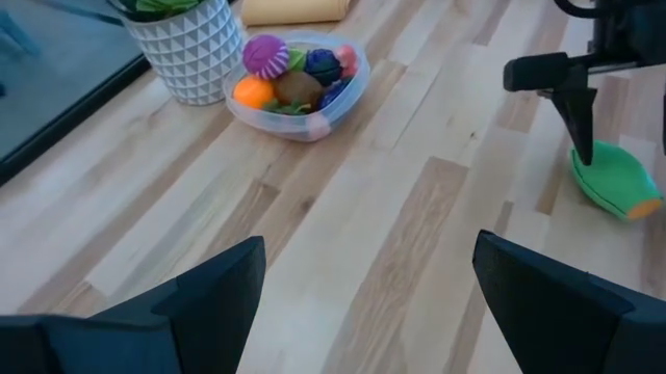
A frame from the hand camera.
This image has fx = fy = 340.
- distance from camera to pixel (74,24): 266.0 centimeters
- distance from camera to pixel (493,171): 36.5 centimeters
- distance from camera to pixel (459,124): 41.1 centimeters
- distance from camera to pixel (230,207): 38.4 centimeters
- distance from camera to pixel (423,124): 41.8 centimeters
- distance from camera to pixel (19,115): 203.9 centimeters
